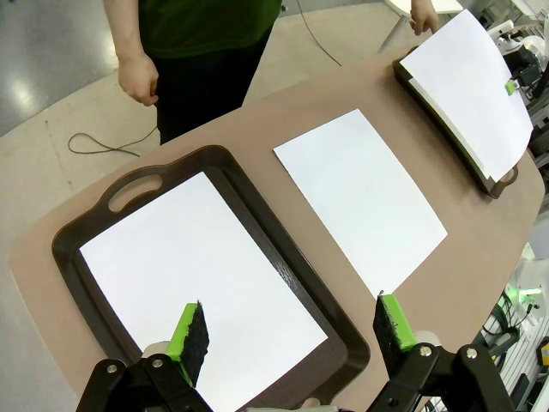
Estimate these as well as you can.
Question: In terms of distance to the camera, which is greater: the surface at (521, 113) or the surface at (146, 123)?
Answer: Looks like the surface at (146, 123).

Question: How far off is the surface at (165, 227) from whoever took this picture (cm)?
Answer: It's 40.0 cm away.

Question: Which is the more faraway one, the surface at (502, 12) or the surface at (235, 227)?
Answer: The surface at (502, 12), by depth.

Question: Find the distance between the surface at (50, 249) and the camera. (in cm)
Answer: The surface at (50, 249) sits about 35.5 cm away.

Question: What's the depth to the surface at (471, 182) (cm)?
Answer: Depth: 59.4 cm.

